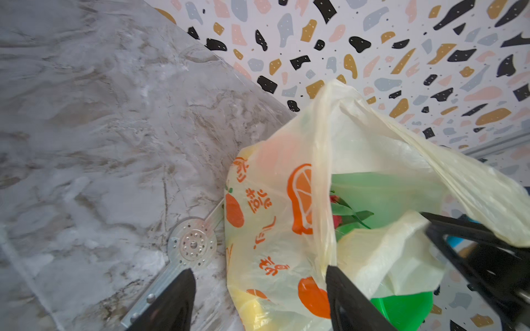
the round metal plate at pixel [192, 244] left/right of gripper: left
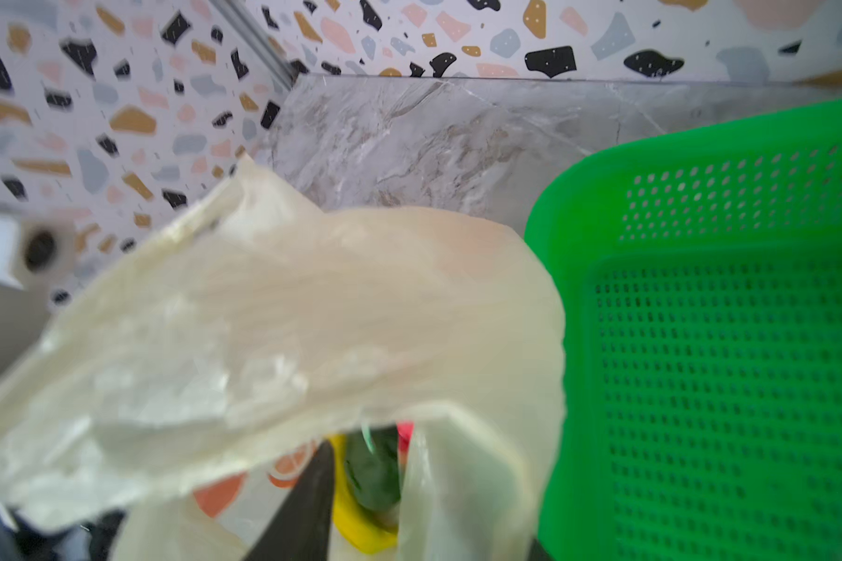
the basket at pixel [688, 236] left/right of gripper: right
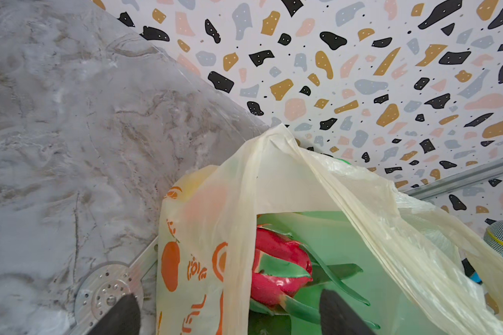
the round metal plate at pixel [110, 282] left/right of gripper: left
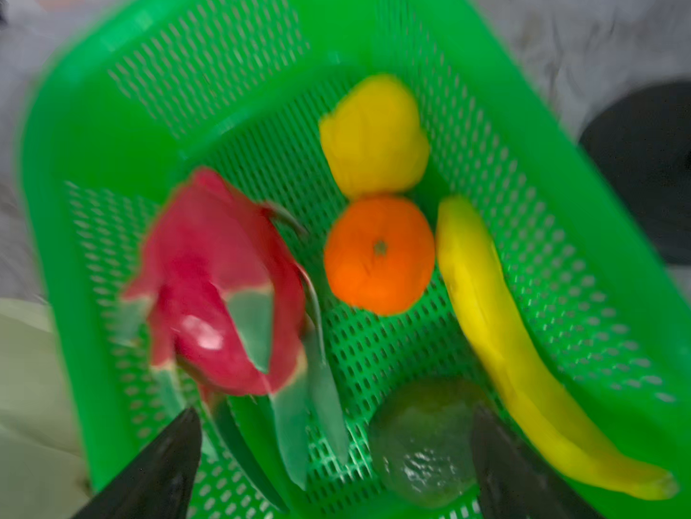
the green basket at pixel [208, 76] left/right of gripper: left
